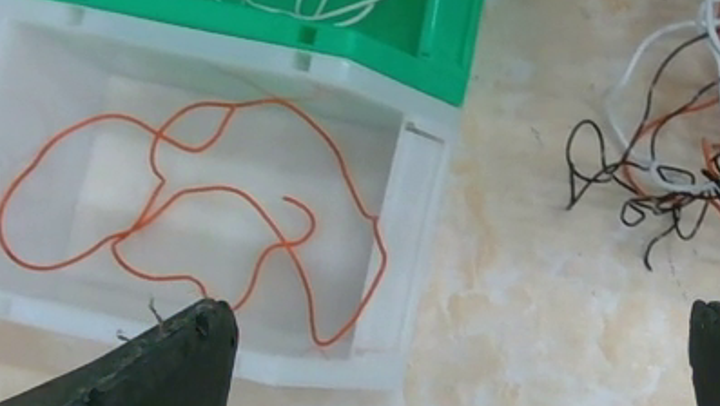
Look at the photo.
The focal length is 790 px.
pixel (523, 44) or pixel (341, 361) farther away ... Pixel (523, 44)
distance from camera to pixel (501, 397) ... 34.4 centimeters
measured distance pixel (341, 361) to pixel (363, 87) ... 10.5 centimeters
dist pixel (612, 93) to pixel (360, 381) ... 17.0 centimeters
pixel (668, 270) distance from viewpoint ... 33.6 centimeters
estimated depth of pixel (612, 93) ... 34.7 centimeters
